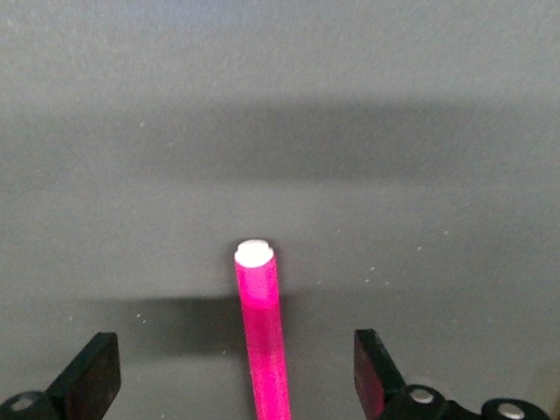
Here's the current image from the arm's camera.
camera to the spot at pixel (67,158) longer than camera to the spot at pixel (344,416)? Nope.
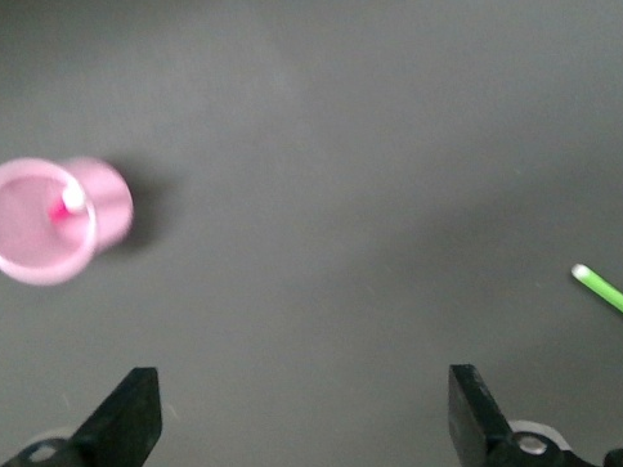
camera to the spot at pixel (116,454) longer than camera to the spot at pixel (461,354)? Nope.
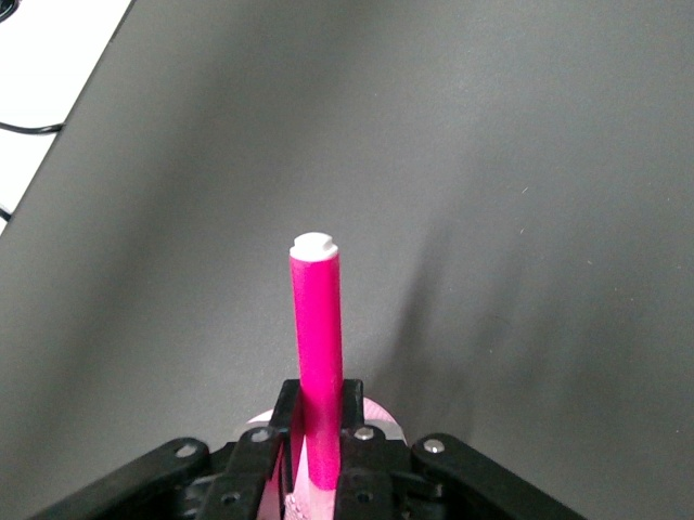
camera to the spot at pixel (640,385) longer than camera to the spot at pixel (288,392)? Yep.
